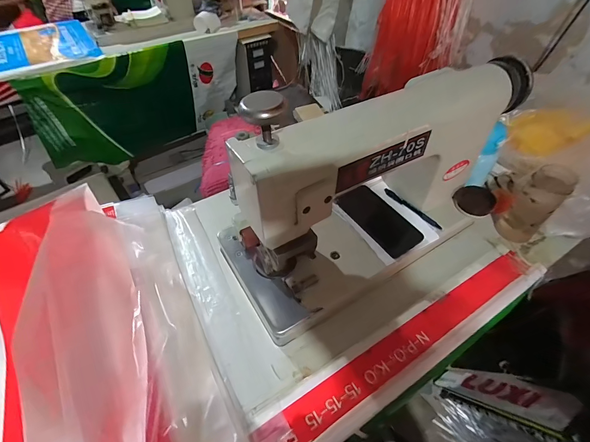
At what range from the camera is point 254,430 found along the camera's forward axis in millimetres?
420

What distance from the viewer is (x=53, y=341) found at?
358 millimetres

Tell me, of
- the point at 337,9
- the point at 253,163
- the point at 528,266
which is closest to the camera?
the point at 253,163

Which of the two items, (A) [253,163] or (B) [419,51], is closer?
(A) [253,163]

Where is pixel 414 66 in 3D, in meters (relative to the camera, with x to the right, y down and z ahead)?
(0.379, -0.489, 0.973)

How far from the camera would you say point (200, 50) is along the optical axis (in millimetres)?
1391

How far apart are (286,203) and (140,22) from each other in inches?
57.66

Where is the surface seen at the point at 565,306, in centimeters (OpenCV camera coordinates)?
(65.1, 20.6, 73.8)

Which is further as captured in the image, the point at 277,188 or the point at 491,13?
the point at 491,13

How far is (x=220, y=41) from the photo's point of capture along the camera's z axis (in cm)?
140.7

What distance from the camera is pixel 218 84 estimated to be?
1.58m

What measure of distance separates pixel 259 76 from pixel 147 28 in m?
0.53

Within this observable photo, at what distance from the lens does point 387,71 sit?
3.330 feet

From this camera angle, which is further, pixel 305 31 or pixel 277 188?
pixel 305 31

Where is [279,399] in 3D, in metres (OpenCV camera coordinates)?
(-0.023, 0.259, 0.446)

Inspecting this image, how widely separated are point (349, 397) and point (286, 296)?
0.558 ft

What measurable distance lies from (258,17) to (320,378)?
1669 millimetres

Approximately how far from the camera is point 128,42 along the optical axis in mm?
1291

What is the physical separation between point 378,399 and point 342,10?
55.61 inches

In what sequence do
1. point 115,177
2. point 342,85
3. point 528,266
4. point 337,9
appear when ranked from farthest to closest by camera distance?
point 115,177 > point 342,85 > point 337,9 > point 528,266

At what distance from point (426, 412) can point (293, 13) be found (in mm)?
1693

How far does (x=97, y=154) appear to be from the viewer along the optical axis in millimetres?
1537

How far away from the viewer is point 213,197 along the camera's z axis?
0.69 meters
